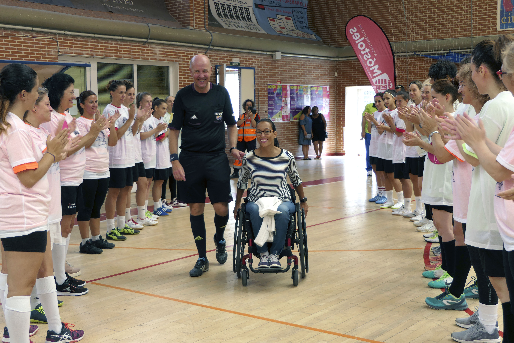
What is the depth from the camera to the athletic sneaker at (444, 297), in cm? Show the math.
Edges: (425, 301), (467, 303)
True size parallel to the image plane ≈ 29.1 cm
Size in the image = sqrt((467 - 425)^2 + (303 - 301)^2) = 42 px
Focal length ≈ 680 px
Distance = focal length * true size / size in the image = 680 * 29.1 / 42 = 471.1 cm
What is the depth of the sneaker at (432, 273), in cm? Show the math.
Edges: (424, 277), (444, 270)
True size parallel to the image plane ≈ 16.6 cm
Size in the image = sqrt((444 - 424)^2 + (277 - 270)^2) = 21 px
Distance = focal length * true size / size in the image = 680 * 16.6 / 21 = 537.5 cm
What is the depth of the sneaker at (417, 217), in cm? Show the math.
Edges: (411, 221), (424, 213)
True size parallel to the image plane ≈ 19.1 cm
Size in the image = sqrt((424 - 411)^2 + (221 - 213)^2) = 15 px
Distance = focal length * true size / size in the image = 680 * 19.1 / 15 = 865.9 cm
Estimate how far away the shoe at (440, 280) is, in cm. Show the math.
Edges: (429, 286), (448, 274)
True size parallel to the image plane ≈ 17.5 cm
Size in the image = sqrt((448 - 429)^2 + (286 - 274)^2) = 22 px
Distance = focal length * true size / size in the image = 680 * 17.5 / 22 = 540.9 cm
